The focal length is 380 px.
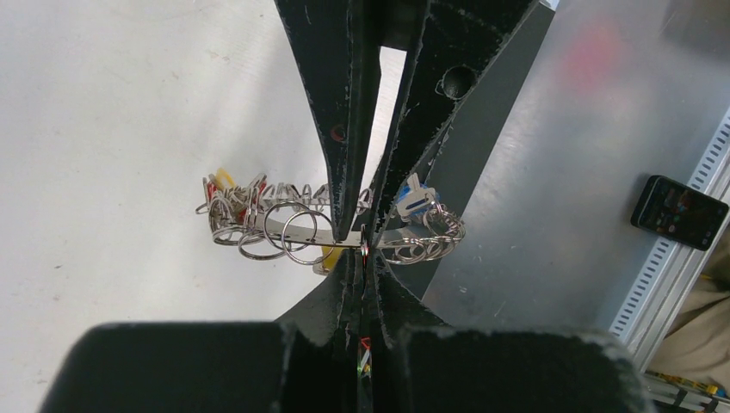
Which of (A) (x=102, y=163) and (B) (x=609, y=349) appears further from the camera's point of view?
(A) (x=102, y=163)

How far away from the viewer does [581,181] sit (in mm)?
512

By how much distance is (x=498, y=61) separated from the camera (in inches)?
17.27

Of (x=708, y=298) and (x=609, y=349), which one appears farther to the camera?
(x=708, y=298)

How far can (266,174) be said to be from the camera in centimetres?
40.8

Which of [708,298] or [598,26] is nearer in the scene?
[598,26]

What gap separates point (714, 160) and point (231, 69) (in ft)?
2.276

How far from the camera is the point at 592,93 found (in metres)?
0.482

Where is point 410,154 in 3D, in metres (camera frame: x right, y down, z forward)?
(0.012, -0.016, 0.110)

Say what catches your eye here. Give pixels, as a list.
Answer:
- keyring (269,227)
- blue-headed key (406,204)

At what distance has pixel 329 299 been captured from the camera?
0.298 feet

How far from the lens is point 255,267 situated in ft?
1.410

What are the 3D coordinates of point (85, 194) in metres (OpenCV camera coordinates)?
(-0.286, -0.016, 0.371)

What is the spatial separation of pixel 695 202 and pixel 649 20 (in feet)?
0.936

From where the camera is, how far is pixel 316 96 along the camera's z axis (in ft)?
0.338

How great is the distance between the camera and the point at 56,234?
0.374m

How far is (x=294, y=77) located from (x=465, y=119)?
20.3 cm

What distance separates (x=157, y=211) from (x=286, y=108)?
0.569 feet
